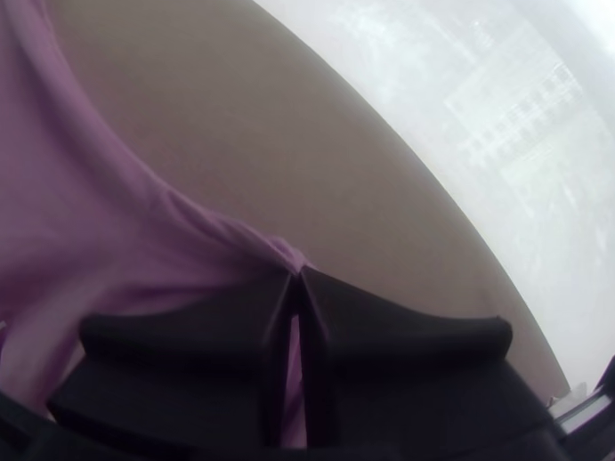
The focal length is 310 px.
How much larger is the depth of the spot at pixel 440,69 than that of the pink shirt located at 57,203 in centimetres? Reply in plain English.
Answer: Compared with the pink shirt located at 57,203, the spot at pixel 440,69 is farther from the lens by 14.8 cm.
Please report the distance between the lens and the spot at pixel 532,131. Report lengths in centimetres. Reply in plain English.
Answer: The distance between the lens and the spot at pixel 532,131 is 24.7 cm.
What's the depth of the spot at pixel 513,342 in this frame in centimetres? Reply in plain English.
Answer: The spot at pixel 513,342 appears at a camera distance of 20.3 cm.
